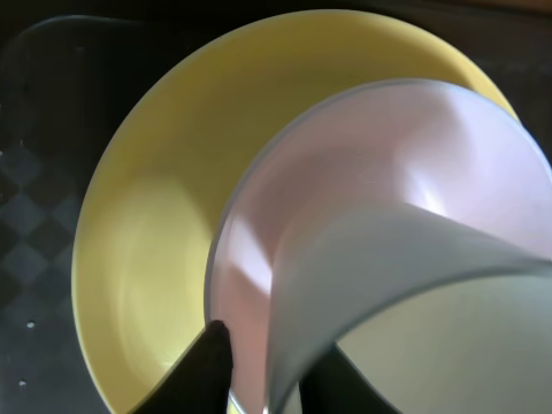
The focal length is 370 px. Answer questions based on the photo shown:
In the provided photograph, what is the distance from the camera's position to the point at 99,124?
0.130 metres

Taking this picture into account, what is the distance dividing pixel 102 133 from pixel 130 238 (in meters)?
0.039

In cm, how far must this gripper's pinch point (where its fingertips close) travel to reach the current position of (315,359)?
2.7

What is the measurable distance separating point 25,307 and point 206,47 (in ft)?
0.365

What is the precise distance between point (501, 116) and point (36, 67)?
149mm

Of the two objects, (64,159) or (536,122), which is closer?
(64,159)

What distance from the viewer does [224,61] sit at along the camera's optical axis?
11.9 centimetres

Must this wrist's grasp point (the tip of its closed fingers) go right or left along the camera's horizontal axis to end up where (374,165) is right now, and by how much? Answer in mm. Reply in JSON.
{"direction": "right", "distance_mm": 38}

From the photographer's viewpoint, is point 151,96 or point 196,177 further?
point 196,177

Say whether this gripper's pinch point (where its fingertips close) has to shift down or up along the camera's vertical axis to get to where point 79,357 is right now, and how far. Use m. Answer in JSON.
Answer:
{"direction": "down", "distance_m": 0.023}

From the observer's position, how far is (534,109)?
17.9 centimetres

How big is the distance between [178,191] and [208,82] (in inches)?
1.52

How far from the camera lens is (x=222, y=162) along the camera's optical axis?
13.5cm

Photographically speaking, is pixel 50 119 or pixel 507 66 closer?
pixel 50 119

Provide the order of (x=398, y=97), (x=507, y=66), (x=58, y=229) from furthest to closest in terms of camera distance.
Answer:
1. (x=507, y=66)
2. (x=58, y=229)
3. (x=398, y=97)

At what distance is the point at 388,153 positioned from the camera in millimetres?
124

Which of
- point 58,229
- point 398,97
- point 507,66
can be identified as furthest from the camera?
point 507,66

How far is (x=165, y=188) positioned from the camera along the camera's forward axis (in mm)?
128

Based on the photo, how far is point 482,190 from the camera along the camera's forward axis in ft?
0.415

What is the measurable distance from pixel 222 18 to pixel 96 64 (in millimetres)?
48

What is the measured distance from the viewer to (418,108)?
0.368 ft

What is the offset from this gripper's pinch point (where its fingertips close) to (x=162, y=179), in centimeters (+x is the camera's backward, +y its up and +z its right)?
(-3.2, 4.3, -3.4)

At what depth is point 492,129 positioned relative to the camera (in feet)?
0.372

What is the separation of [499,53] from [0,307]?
0.229 m

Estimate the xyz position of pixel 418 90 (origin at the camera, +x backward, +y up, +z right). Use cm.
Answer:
(-10.8, 3.3, 4.0)

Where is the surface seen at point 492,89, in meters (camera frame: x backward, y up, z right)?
(-0.145, 0.045, 0.082)

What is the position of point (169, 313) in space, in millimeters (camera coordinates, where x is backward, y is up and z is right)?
(-138, -40, -40)
